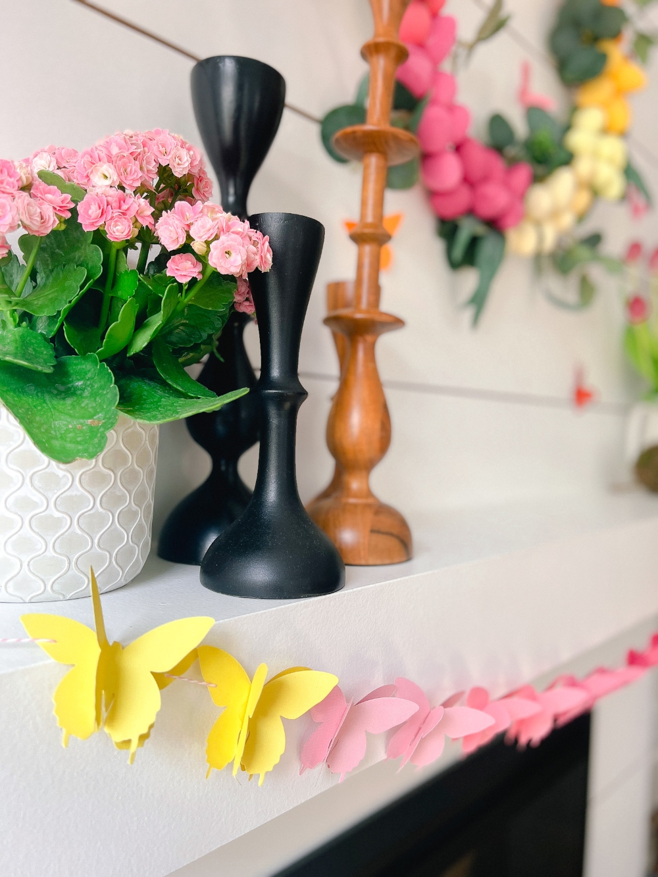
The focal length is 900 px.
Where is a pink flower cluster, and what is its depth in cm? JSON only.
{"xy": [215, 244], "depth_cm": 39.2}
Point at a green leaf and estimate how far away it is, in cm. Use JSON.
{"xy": [163, 398], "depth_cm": 40.4}
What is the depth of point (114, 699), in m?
0.367
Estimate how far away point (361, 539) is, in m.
0.540
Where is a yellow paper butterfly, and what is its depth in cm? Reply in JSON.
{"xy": [114, 673], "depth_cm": 36.8}
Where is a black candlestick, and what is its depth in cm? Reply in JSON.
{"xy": [235, 164], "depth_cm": 51.3}
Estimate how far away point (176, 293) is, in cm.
40.5
